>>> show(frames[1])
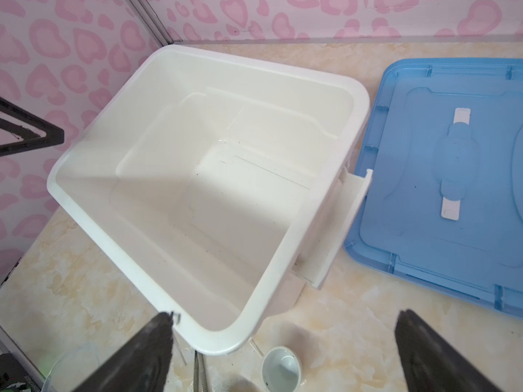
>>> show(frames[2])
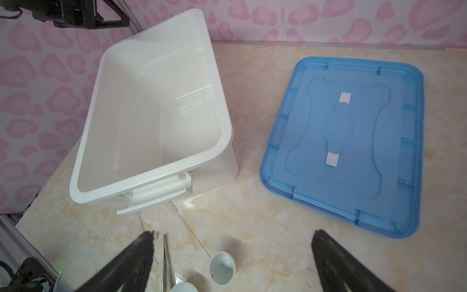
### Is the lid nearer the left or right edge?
right

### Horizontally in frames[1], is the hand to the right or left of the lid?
left

